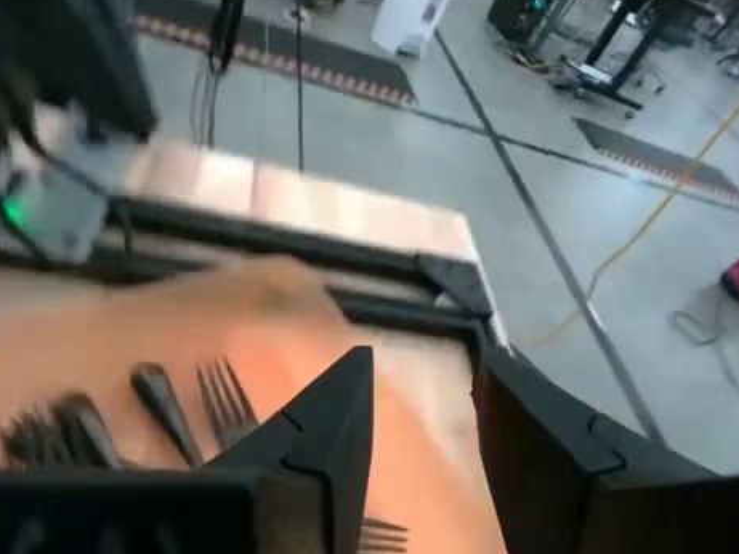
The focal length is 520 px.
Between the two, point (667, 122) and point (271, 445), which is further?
point (667, 122)

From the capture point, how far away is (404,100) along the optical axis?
289.8 centimetres

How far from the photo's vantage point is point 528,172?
9.597 feet

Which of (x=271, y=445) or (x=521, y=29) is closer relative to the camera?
(x=271, y=445)

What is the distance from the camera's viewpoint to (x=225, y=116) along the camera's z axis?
2.144 meters

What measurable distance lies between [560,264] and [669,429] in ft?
2.719

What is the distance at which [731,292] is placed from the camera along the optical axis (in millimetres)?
2781

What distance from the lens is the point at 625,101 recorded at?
168.80 inches

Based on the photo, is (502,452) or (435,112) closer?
(502,452)

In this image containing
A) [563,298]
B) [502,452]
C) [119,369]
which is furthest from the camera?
[563,298]

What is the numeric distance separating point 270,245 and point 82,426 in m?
0.189

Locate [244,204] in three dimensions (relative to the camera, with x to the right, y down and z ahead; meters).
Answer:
(-0.106, -0.061, 0.437)

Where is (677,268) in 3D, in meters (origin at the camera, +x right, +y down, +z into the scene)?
(1.677, -0.048, 2.781)

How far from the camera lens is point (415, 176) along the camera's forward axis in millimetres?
2395

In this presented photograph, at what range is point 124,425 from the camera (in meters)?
0.281

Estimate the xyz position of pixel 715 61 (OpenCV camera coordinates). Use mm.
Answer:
(3221, -2006, 4745)

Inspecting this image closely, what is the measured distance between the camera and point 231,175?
46.0 centimetres

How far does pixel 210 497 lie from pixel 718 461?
220.0cm

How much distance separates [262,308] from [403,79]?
2.993 meters

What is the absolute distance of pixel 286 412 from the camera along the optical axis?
0.073 m

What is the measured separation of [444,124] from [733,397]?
6.416 feet

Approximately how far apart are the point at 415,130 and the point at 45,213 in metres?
2.601

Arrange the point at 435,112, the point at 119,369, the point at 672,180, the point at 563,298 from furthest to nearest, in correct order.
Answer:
1. the point at 672,180
2. the point at 435,112
3. the point at 563,298
4. the point at 119,369
